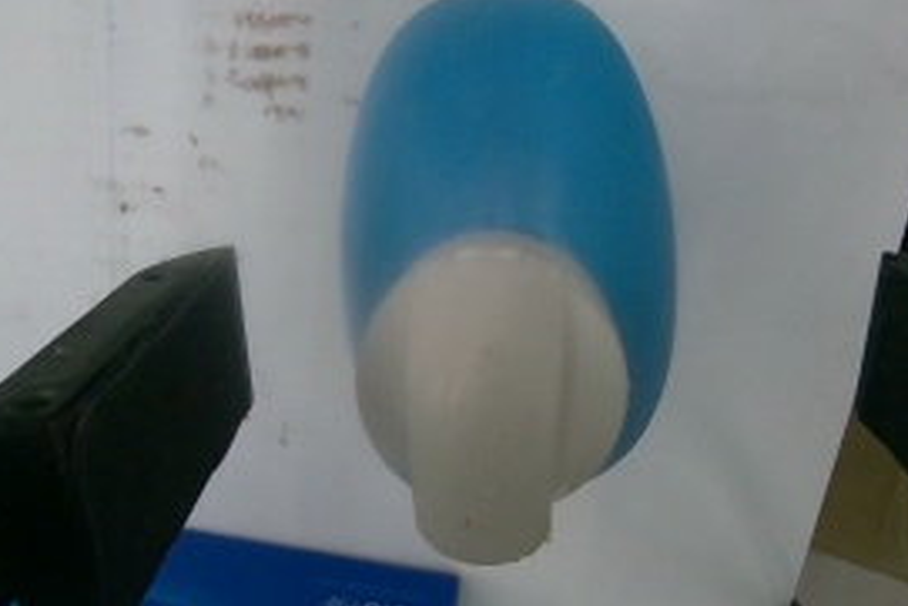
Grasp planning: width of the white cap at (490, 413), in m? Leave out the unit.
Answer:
0.029
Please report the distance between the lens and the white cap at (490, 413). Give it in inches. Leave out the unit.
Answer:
2.9
